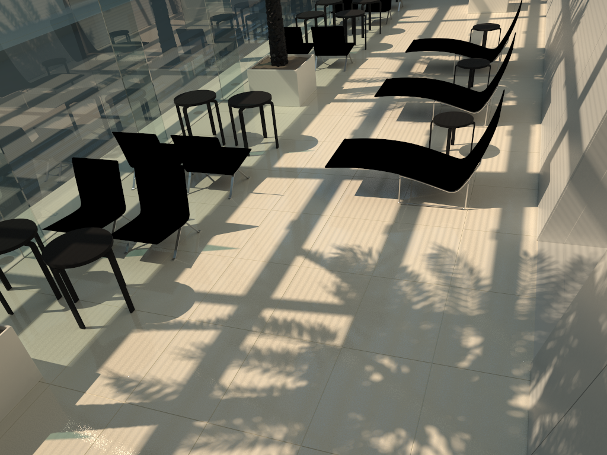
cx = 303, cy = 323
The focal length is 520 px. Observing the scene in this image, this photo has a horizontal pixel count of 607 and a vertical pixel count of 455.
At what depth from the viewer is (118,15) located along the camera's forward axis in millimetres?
6995

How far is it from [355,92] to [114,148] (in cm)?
489

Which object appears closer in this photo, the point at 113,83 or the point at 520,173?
the point at 520,173

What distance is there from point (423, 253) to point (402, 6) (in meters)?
13.1

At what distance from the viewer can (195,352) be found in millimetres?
4909

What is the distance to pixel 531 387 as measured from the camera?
4187mm

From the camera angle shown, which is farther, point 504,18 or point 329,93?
point 504,18

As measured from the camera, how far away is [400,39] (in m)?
12.7

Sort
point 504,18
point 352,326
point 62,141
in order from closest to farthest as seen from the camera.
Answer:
1. point 352,326
2. point 62,141
3. point 504,18

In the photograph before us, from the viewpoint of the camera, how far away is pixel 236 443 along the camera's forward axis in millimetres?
4077

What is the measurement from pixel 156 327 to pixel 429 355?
270 cm

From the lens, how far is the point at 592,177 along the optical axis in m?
5.15

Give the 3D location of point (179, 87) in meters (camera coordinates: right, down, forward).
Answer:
(-2.15, -4.09, 8.97)

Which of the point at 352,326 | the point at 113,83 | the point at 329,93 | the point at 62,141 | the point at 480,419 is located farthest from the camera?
the point at 329,93

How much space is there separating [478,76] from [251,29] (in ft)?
15.9

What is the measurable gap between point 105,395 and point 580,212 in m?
5.06

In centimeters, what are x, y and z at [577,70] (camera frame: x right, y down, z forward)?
(355, -328, 670)

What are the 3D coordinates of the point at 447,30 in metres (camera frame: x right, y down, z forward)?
(3.62, -7.35, 12.95)

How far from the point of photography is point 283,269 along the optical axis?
19.0 feet

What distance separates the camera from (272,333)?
501 centimetres

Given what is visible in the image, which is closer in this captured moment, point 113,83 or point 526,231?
point 526,231

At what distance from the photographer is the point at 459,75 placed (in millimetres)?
10253

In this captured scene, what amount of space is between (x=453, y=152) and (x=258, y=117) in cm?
377
